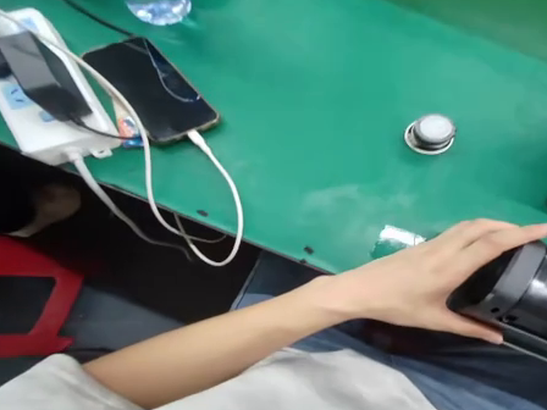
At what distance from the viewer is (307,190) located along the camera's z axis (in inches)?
15.45

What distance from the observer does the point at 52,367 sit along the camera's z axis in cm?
29.7

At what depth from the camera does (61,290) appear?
1.033 m

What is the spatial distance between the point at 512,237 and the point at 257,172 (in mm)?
253

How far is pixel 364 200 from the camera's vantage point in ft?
1.249

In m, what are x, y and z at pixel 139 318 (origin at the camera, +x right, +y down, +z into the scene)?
(-0.359, 0.415, 1.062)

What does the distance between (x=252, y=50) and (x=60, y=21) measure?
205 mm

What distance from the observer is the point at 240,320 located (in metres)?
0.334

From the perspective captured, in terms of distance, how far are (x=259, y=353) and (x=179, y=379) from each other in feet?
0.235

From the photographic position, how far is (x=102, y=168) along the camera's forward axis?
1.385 feet

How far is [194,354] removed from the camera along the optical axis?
32.2 centimetres

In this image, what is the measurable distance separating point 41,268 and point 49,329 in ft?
0.713

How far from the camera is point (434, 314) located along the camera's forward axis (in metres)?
0.279

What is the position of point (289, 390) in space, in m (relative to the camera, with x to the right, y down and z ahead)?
(0.013, 0.221, 0.314)

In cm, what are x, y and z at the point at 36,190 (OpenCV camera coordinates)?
(-59.1, -3.4, 111.6)

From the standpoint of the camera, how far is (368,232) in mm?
368
